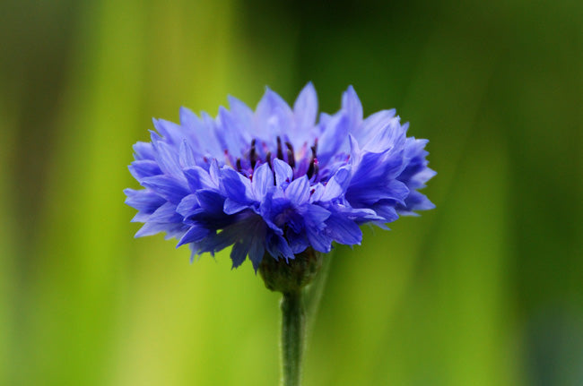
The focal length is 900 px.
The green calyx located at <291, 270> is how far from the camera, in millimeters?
~124 millimeters

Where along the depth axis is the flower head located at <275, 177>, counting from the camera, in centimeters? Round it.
~12 centimeters

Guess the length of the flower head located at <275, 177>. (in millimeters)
~42 millimeters

